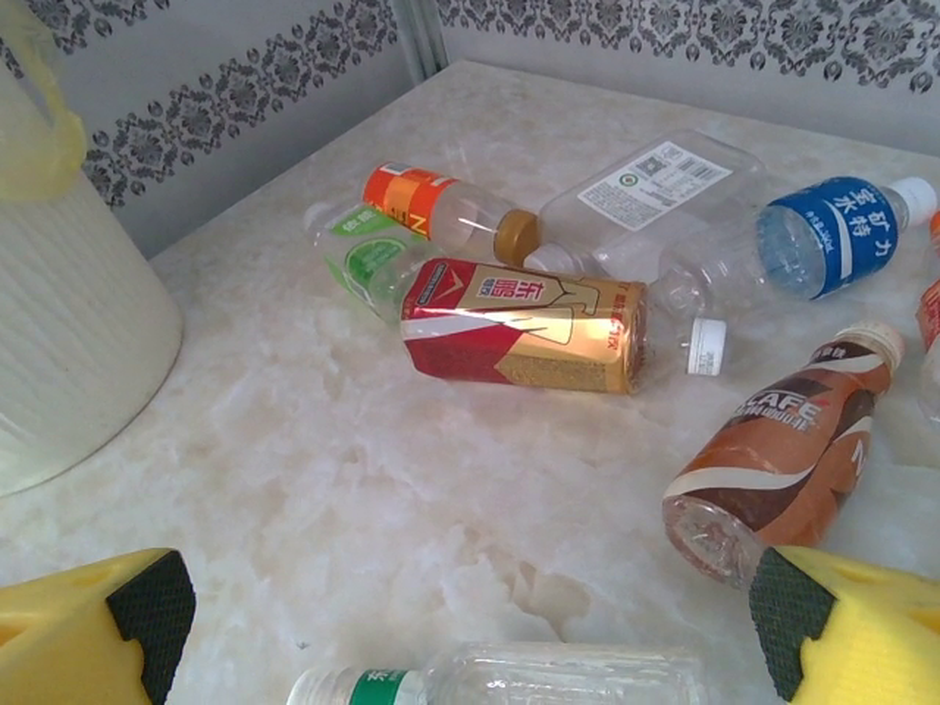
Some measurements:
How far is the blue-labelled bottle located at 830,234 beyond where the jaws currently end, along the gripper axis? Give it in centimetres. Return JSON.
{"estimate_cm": 24.4}
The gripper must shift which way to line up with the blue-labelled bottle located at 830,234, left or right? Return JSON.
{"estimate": "right"}
